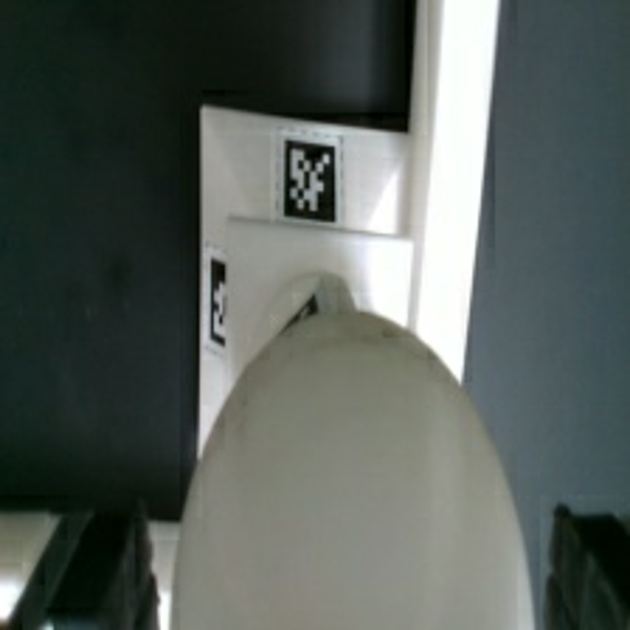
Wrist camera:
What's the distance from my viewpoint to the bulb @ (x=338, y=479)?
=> Roughly 0.064 m.
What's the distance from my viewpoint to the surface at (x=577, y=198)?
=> Roughly 0.202 m.
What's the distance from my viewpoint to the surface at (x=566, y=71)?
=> Roughly 0.193 m.
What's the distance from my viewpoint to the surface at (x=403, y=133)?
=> Roughly 0.188 m.
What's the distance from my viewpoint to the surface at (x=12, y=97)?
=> Roughly 0.170 m.
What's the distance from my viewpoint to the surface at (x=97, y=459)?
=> Roughly 0.195 m.
